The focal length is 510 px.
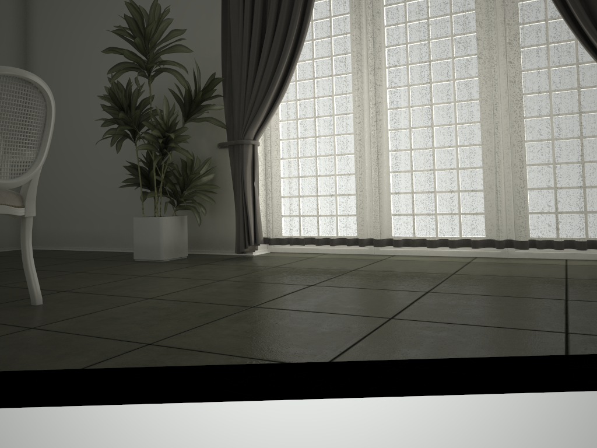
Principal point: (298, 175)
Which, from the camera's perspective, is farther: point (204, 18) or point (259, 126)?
point (204, 18)

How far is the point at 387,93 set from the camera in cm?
386

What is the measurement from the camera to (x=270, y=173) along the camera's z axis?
13.8 feet

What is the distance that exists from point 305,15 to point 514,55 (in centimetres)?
155

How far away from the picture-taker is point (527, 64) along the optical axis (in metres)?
3.42

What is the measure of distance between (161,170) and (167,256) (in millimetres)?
770

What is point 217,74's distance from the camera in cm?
461

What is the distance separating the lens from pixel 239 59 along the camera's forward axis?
4200mm

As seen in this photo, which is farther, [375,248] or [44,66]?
[44,66]

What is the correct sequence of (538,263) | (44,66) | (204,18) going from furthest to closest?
1. (44,66)
2. (204,18)
3. (538,263)

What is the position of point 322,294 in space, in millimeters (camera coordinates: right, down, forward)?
(113, 570, 2469)

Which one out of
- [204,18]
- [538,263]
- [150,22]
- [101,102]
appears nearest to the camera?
[538,263]

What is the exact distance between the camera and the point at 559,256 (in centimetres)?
352

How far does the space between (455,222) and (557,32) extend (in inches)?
54.2

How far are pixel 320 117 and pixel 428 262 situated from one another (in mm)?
1365

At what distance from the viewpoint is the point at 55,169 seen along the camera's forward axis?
5.57m

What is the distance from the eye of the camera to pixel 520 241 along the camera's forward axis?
3315mm

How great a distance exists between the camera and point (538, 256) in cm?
358

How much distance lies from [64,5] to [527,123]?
4.84 meters

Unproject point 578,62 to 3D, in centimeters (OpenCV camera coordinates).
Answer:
(174, -70, 321)

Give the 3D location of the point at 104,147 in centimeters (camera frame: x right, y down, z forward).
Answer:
(-198, -29, 524)

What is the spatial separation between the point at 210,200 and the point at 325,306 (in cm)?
234

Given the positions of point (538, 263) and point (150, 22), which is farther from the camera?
point (150, 22)
